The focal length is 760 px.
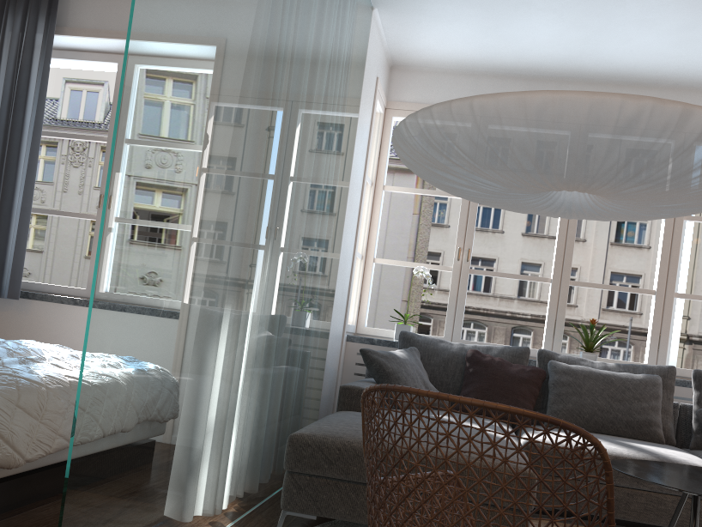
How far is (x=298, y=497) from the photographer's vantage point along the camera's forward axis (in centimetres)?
291

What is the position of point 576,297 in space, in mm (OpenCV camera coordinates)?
(17055, 2587, 57565)

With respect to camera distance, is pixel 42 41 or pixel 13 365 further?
pixel 42 41

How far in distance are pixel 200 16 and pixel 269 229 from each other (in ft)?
3.42

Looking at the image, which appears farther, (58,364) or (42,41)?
(42,41)

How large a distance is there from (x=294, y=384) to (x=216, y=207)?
1.56 metres

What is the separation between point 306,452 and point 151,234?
4.17ft

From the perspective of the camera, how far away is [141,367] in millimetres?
2001

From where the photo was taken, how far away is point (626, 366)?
4.61 meters

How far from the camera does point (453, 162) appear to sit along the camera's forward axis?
282 cm

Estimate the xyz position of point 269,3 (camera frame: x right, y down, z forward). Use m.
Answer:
(-0.29, -0.91, 2.74)

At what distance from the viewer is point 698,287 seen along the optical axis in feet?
169

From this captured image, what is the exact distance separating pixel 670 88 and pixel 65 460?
14.8ft

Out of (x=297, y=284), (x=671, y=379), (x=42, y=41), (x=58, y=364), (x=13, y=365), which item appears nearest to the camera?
(x=13, y=365)

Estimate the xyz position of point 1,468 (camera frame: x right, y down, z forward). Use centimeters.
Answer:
(-116, 68, 246)

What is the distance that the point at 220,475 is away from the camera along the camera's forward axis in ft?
9.07

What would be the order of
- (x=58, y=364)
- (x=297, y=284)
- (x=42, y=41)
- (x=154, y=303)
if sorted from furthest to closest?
(x=42, y=41) → (x=297, y=284) → (x=58, y=364) → (x=154, y=303)

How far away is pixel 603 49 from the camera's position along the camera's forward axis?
15.9ft

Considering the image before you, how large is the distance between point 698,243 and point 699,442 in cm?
5225

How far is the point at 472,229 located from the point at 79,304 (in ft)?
8.86

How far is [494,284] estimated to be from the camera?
199 ft

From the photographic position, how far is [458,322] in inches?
210

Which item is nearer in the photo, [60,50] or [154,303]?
[154,303]
